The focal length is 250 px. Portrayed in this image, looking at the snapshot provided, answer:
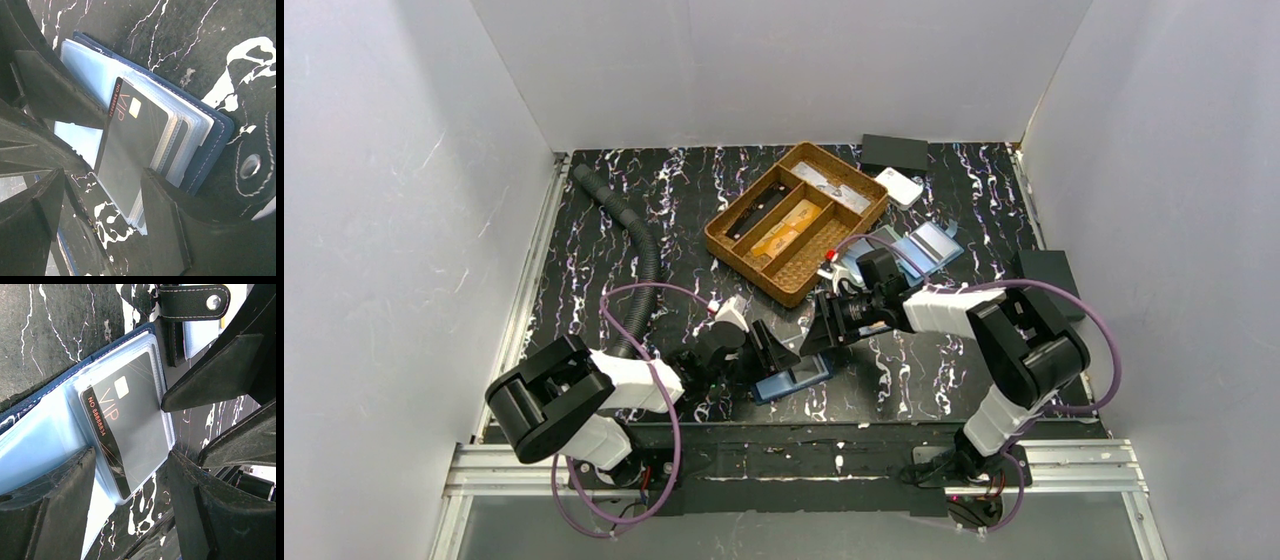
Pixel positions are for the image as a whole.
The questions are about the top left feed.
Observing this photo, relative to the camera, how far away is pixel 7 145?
0.493 ft

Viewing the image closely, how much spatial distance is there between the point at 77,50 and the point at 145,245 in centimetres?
16.1

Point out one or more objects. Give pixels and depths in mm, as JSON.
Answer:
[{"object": "blue cover", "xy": [214, 132], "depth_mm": 132}]

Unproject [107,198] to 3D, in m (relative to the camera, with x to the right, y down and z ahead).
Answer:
(-0.028, 0.055, 0.224)

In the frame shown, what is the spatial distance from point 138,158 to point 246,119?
6.6cm

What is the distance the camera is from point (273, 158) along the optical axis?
0.262 feet

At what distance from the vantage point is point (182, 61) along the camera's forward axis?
5.74 inches

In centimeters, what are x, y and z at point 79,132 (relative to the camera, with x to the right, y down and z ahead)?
(-5.1, -0.5, 21.2)

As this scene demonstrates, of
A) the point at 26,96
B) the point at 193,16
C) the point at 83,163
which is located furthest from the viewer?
the point at 26,96

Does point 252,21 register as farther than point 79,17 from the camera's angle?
No

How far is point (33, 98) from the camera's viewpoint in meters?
0.195

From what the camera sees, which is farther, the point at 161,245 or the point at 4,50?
the point at 4,50

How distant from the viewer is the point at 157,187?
0.107 metres

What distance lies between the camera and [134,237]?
205mm

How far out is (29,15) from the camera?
0.172 metres

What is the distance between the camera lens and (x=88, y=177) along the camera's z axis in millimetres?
243

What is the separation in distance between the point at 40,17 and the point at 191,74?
205 mm
